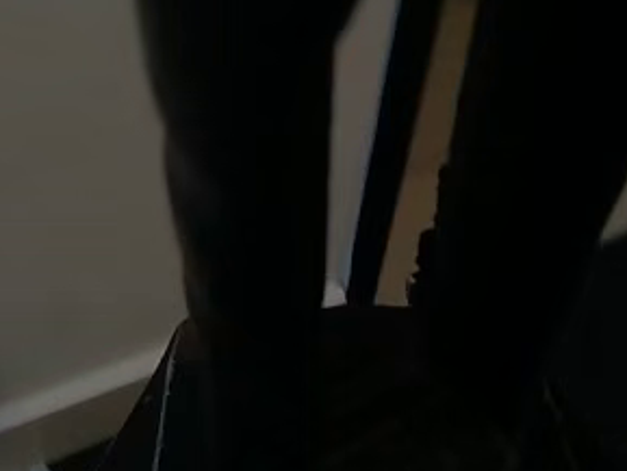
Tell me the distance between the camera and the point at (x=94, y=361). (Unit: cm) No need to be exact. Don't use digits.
Sixty-seven centimetres
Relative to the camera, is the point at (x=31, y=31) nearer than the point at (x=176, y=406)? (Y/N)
N
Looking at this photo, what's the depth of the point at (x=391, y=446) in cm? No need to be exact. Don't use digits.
Seven centimetres
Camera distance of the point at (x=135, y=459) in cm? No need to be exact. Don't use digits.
Seven centimetres
